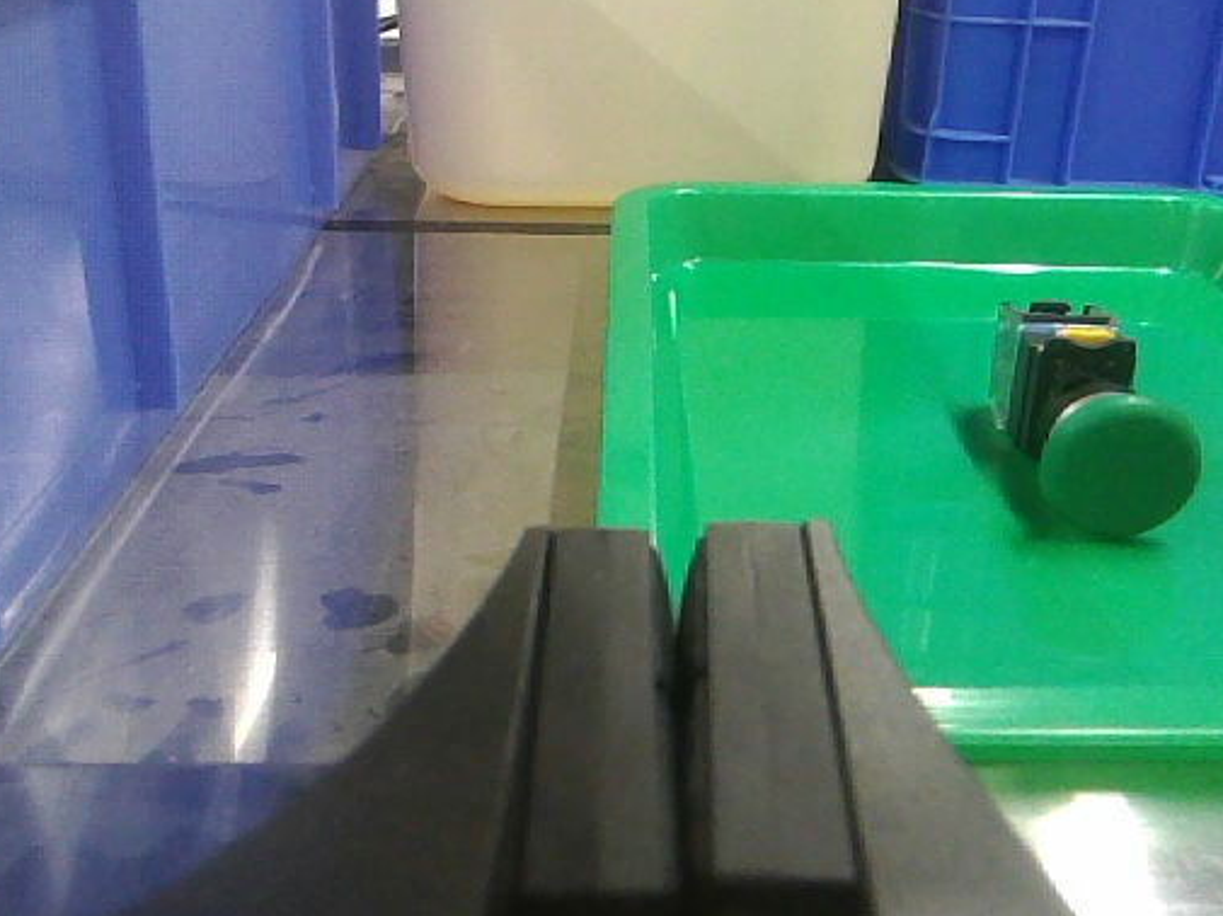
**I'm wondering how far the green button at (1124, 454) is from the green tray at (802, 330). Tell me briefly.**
Around 15.2 centimeters, point to point.

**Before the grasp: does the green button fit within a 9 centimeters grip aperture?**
Yep.

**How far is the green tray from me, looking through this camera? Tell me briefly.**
I'd say 42.2 centimeters.

